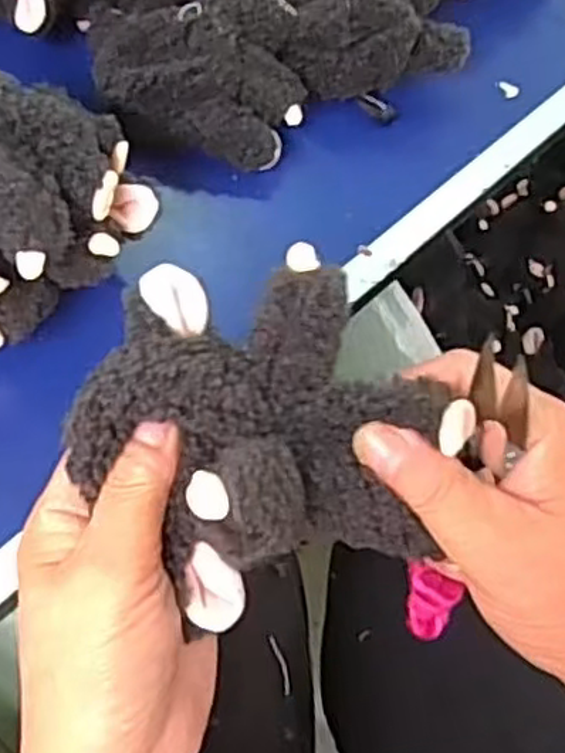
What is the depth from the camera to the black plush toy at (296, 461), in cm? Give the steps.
Edge pixels: (65, 426), (476, 426)
True span across the view ≈ 13.9 cm
Span in the image = 476 - 65 = 411 px
Focal length ≈ 890 px
Depth = focal length * true span / span in the image = 890 * 13.9 / 411 = 30.1 cm
